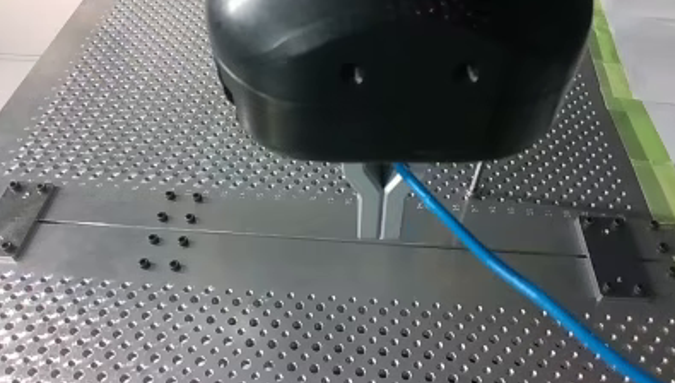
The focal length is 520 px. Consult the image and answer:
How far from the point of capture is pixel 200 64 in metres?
0.744

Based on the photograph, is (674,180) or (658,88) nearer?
(674,180)

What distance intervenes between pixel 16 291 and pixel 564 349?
0.514 metres

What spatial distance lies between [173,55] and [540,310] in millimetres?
591

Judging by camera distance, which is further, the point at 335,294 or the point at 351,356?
the point at 335,294

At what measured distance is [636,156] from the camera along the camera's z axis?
2.071ft

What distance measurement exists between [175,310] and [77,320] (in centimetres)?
8.7

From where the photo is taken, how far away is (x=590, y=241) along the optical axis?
541 mm

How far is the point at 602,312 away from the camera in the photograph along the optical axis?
490mm

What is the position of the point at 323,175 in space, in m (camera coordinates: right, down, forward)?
(-0.016, -0.019, 0.604)

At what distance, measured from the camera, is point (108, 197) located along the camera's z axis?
576 millimetres

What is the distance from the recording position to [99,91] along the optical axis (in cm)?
70.0

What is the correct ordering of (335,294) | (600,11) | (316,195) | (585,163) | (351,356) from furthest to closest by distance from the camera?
(600,11) → (585,163) → (316,195) → (335,294) → (351,356)

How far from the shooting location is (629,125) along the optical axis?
26.28 inches

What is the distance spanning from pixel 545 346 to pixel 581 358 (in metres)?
0.031

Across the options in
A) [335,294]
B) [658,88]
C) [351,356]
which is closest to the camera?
[351,356]

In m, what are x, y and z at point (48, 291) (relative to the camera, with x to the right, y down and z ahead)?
(-0.277, 0.096, 0.500)

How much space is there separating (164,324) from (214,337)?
0.049m

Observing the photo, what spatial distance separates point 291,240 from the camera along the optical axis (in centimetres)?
54.2

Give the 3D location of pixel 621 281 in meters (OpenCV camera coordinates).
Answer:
(0.279, 0.088, 0.509)

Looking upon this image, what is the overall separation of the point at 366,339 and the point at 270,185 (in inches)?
8.44

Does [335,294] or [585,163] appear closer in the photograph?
[335,294]

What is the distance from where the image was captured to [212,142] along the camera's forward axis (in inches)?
25.10
